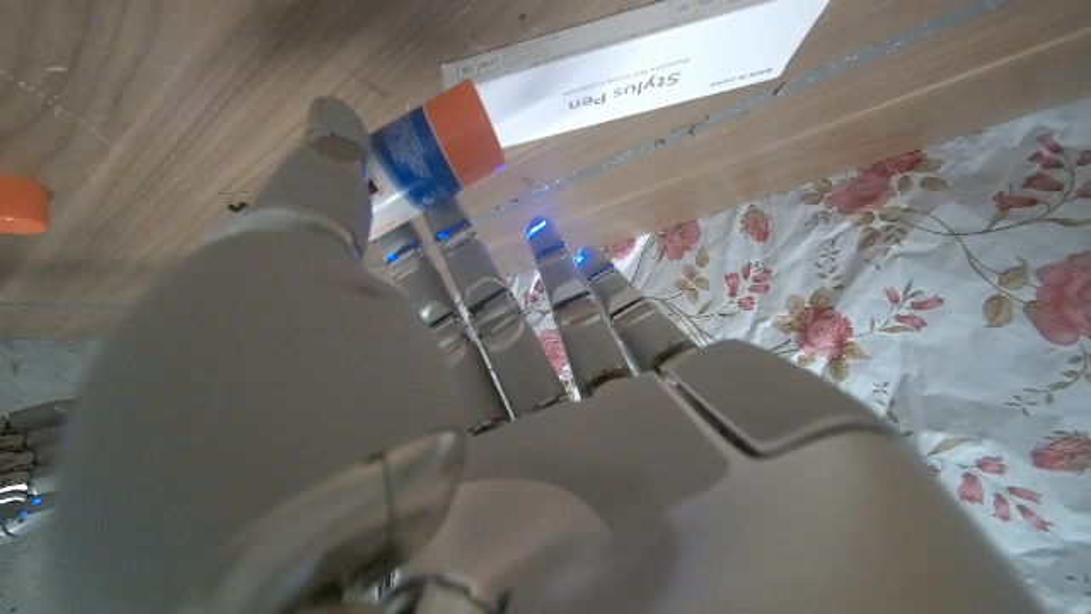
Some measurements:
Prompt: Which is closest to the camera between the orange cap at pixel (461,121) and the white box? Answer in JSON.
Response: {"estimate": "orange cap"}

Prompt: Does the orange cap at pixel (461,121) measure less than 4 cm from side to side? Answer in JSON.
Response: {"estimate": true}

